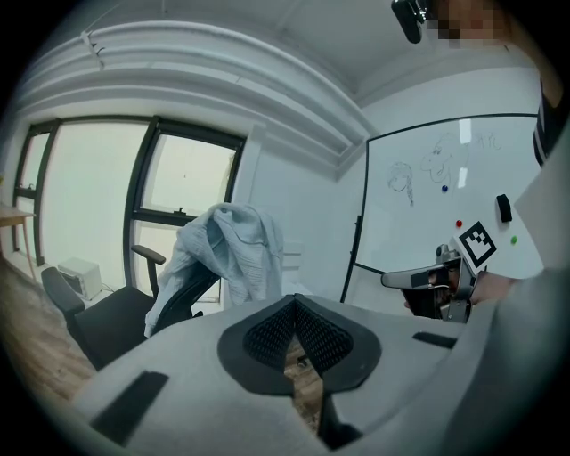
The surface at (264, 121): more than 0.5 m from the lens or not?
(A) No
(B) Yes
(B) Yes
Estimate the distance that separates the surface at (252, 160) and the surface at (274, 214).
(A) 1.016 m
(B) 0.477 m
(B) 0.477 m
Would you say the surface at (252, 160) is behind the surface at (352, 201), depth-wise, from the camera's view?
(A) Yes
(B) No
(B) No
